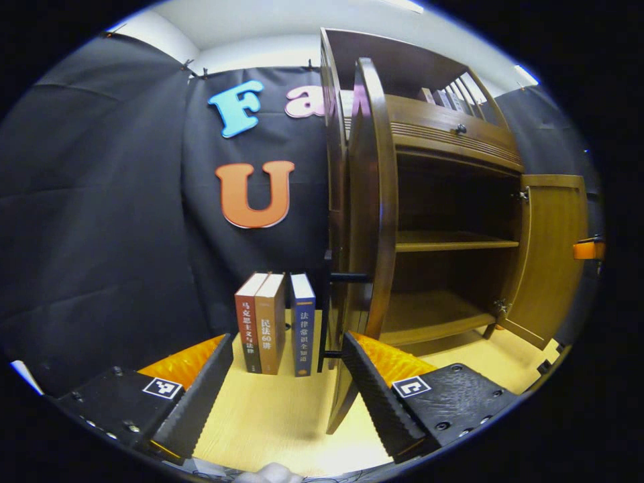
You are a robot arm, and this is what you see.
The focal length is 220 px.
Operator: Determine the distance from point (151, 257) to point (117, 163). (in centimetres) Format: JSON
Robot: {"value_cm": 37.0}
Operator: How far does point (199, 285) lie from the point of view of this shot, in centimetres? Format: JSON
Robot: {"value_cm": 79.7}
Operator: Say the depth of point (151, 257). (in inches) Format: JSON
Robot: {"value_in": 20.8}
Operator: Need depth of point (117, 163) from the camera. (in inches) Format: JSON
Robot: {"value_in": 14.7}
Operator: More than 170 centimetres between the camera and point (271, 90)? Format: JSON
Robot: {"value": false}
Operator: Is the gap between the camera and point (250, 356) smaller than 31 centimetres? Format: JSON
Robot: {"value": false}
